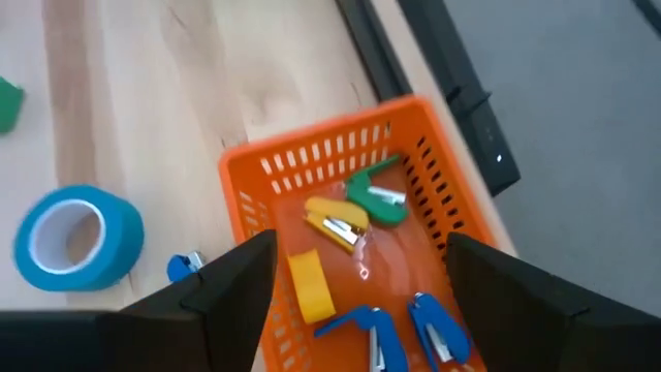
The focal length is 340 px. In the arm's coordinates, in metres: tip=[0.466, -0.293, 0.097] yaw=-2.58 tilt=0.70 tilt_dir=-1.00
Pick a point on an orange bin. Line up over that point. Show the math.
Orange bin: pixel (292, 166)
Spot straight below the gripper: (349, 272)
Offset right in the image ~ -0.034 m
Offset up in the image ~ 0.055 m
Image right, in the arm's axes = (cos(yaw), sin(yaw)) = (cos(-2.58), sin(-2.58)) = (-0.846, -0.533)
Image up, in the arm's axes = (-sin(yaw), cos(yaw)) = (0.533, -0.846)
Move = offset right * image right + offset up * image up = -0.034 * (-0.846, -0.533) + 0.055 * (0.533, -0.846) = (0.058, -0.028) m
Target = tip + move = (0.466, -0.293) + (0.058, -0.028) = (0.524, -0.321) m
Length of the move = sqrt(0.058**2 + (-0.028)**2) = 0.064 m
Lined up to begin with (within 0.02 m)? 0.064 >= 0.02, so no
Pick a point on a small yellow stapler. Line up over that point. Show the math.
Small yellow stapler: pixel (338, 217)
Spot straight below the gripper: (349, 272)
Offset right in the image ~ -0.007 m
Offset up in the image ~ 0.029 m
Image right, in the arm's axes = (cos(yaw), sin(yaw)) = (cos(-2.58), sin(-2.58)) = (-0.846, -0.533)
Image up, in the arm's axes = (-sin(yaw), cos(yaw)) = (0.533, -0.846)
Move = offset right * image right + offset up * image up = -0.007 * (-0.846, -0.533) + 0.029 * (0.533, -0.846) = (0.021, -0.021) m
Target = tip + move = (0.466, -0.293) + (0.021, -0.021) = (0.487, -0.314) m
Length of the move = sqrt(0.021**2 + (-0.021)**2) = 0.030 m
Lined up to begin with (within 0.02 m)? 0.030 >= 0.02, so no
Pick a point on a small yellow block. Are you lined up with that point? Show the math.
Small yellow block: pixel (313, 295)
Spot straight below the gripper: (349, 272)
Offset right in the image ~ -0.021 m
Offset up in the image ~ -0.014 m
Image right, in the arm's axes = (cos(yaw), sin(yaw)) = (cos(-2.58), sin(-2.58)) = (-0.846, -0.533)
Image up, in the arm's axes = (-sin(yaw), cos(yaw)) = (0.533, -0.846)
Move = offset right * image right + offset up * image up = -0.021 * (-0.846, -0.533) + (-0.014) * (0.533, -0.846) = (0.010, 0.023) m
Target = tip + move = (0.466, -0.293) + (0.010, 0.023) = (0.476, -0.270) m
Length of the move = sqrt(0.010**2 + 0.023**2) = 0.025 m
Lined up (within 0.02 m)? 0.025 >= 0.02, so no
